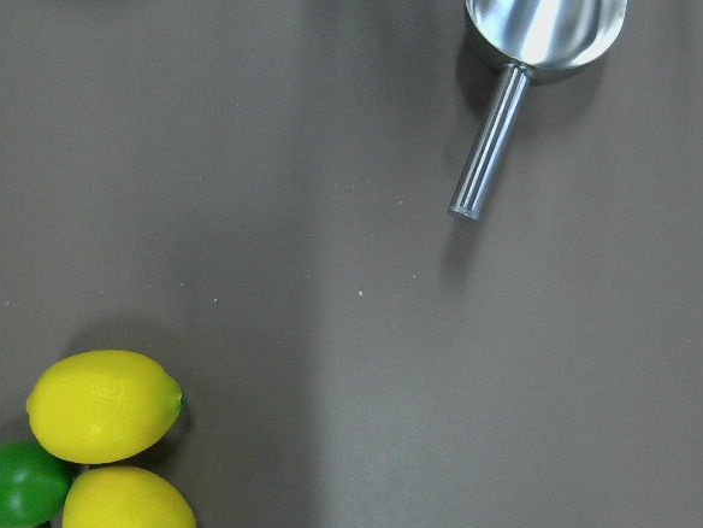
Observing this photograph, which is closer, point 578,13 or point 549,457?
point 578,13

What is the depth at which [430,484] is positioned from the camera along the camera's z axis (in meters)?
0.373

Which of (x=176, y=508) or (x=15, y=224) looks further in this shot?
(x=15, y=224)

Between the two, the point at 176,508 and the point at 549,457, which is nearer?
the point at 176,508

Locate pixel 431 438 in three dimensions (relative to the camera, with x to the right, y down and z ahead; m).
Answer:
(0.054, 0.117, 0.373)

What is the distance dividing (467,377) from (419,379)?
0.106 ft

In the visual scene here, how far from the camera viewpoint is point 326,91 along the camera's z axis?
37.5cm

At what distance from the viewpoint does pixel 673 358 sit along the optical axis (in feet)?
1.199

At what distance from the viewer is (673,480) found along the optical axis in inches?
14.40

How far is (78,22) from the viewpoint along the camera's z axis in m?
0.382

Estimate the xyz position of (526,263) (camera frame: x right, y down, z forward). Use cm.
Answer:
(11.7, 0.0, 36.9)

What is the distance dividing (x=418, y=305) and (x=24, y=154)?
28.6 centimetres

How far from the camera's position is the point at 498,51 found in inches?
12.72

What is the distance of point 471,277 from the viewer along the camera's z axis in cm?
37.1

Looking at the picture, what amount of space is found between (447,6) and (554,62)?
8.6 centimetres

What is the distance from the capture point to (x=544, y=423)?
36.9 centimetres

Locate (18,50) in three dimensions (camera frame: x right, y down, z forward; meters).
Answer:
(-0.226, -0.146, 0.384)

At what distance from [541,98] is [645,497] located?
0.905 ft

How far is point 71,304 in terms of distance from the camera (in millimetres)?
383

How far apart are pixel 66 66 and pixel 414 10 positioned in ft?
0.781

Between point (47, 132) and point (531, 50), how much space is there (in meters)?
0.323
